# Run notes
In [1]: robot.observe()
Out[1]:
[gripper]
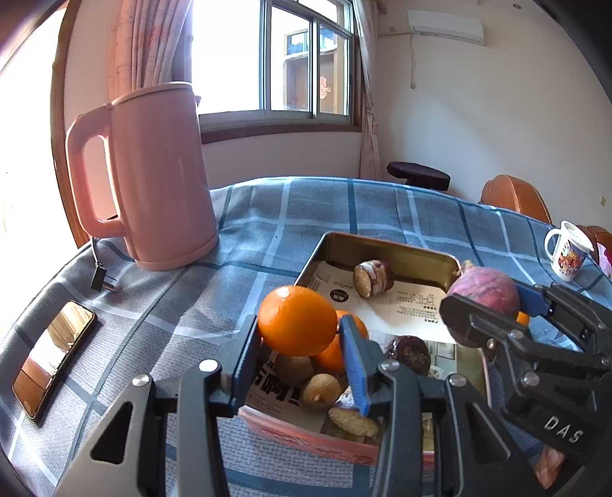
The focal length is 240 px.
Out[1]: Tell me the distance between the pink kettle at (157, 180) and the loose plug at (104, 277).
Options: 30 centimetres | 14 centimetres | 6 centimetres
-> 14 centimetres
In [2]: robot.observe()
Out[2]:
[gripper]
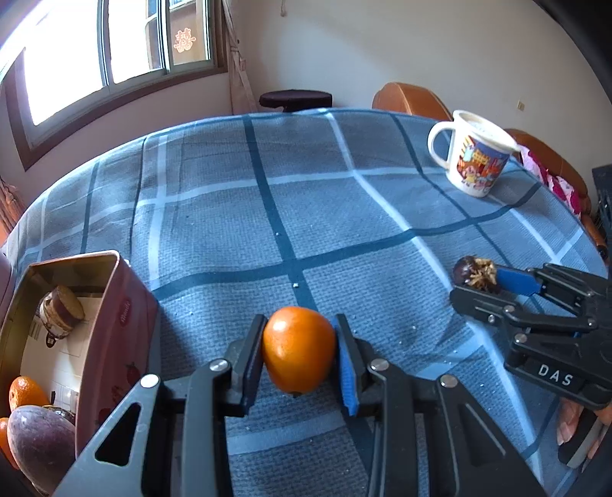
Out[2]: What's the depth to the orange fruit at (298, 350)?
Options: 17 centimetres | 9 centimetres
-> 9 centimetres
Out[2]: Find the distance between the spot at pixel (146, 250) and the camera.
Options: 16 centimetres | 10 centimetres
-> 16 centimetres
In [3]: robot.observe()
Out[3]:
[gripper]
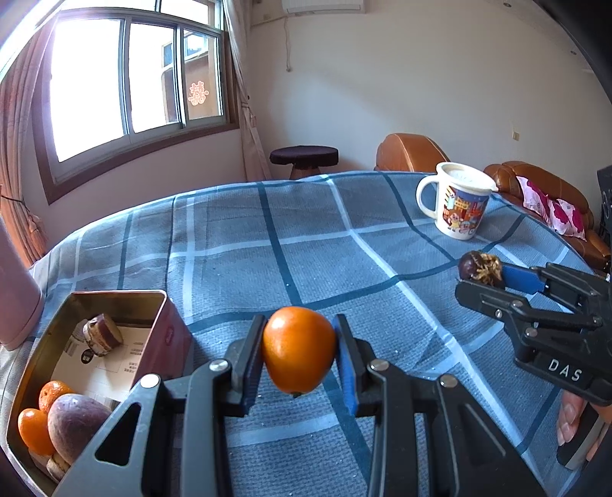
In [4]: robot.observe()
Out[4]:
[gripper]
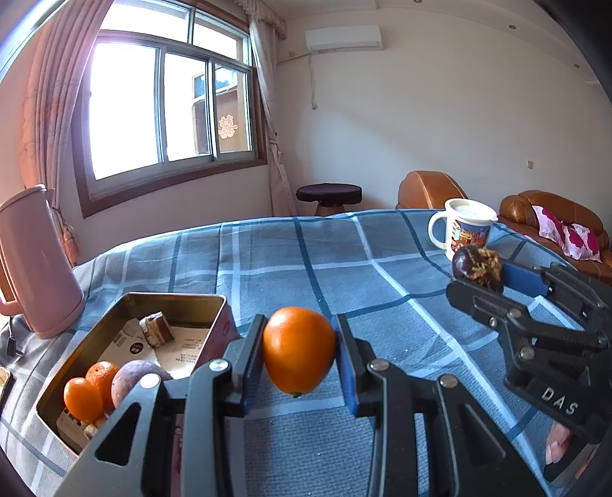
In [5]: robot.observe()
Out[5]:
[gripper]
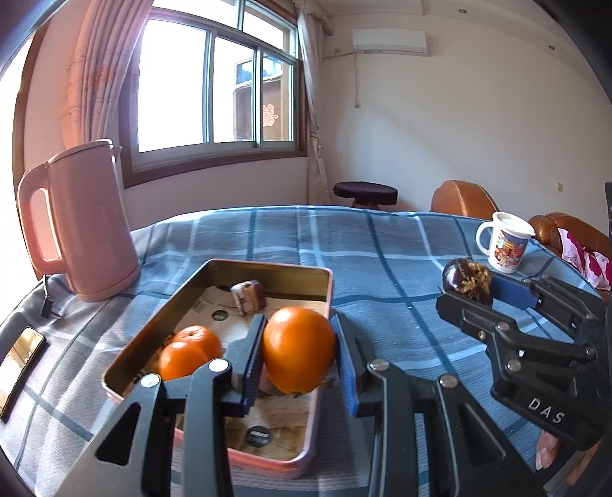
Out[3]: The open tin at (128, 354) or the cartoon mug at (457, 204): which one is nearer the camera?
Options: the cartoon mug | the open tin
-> the open tin
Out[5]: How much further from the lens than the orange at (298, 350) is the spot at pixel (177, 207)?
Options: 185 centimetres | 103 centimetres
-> 103 centimetres
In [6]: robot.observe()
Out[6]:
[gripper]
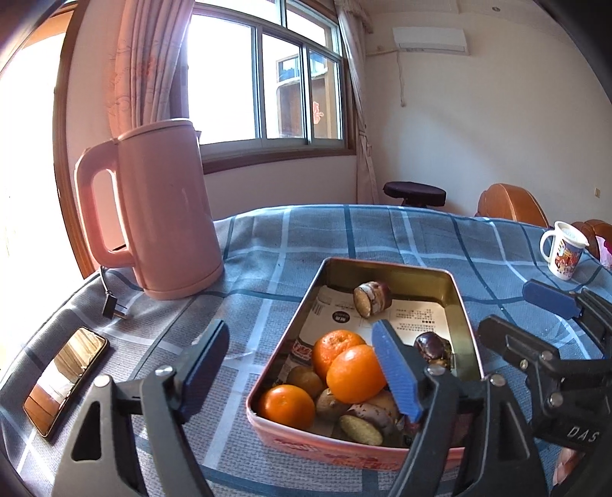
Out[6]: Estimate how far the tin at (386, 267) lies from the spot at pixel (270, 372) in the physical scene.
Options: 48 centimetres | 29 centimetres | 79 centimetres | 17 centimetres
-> 17 centimetres
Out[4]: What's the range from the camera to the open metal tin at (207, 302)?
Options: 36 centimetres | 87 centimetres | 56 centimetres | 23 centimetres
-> 23 centimetres
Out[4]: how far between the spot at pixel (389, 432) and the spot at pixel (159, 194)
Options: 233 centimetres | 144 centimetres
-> 144 centimetres
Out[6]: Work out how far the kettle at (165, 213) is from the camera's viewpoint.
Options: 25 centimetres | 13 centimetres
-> 25 centimetres
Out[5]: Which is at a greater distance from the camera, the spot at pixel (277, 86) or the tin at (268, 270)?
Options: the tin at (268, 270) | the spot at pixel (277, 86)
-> the spot at pixel (277, 86)
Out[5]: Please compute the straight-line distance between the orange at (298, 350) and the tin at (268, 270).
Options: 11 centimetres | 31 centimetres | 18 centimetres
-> 18 centimetres
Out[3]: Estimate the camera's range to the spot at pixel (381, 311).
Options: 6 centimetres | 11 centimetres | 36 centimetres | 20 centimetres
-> 20 centimetres
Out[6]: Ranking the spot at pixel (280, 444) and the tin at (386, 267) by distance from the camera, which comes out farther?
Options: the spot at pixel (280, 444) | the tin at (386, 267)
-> the tin at (386, 267)
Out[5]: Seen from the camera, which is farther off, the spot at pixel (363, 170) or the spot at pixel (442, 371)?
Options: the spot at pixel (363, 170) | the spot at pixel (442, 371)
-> the spot at pixel (363, 170)
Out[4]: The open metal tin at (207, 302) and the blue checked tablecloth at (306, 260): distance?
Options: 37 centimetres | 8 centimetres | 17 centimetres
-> 17 centimetres
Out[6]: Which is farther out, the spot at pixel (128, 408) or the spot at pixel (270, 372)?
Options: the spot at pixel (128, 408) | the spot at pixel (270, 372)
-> the spot at pixel (270, 372)
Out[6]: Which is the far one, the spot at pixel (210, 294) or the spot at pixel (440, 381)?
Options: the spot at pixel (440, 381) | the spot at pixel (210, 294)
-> the spot at pixel (210, 294)
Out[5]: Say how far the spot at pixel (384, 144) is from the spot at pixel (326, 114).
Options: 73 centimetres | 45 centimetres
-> 73 centimetres
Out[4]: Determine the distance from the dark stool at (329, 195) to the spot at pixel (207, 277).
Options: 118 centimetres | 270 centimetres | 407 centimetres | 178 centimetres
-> 178 centimetres
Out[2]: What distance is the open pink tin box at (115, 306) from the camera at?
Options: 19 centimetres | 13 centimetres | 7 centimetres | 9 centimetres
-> 9 centimetres
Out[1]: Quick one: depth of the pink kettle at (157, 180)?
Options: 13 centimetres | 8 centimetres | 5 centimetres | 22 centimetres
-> 22 centimetres
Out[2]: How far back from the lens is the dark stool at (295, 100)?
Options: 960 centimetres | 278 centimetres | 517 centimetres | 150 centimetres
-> 150 centimetres
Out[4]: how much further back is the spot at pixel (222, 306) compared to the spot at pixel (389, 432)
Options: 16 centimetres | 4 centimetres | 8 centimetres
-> 16 centimetres
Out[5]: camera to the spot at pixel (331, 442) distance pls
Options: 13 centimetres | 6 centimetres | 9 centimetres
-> 13 centimetres
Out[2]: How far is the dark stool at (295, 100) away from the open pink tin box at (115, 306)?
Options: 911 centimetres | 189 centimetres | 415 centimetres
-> 189 centimetres
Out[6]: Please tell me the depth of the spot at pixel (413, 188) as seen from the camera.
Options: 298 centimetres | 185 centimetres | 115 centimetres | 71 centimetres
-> 185 centimetres
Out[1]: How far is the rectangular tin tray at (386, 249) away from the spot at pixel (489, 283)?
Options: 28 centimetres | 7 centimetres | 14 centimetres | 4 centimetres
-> 14 centimetres
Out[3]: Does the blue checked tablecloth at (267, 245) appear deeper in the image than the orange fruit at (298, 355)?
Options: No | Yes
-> Yes
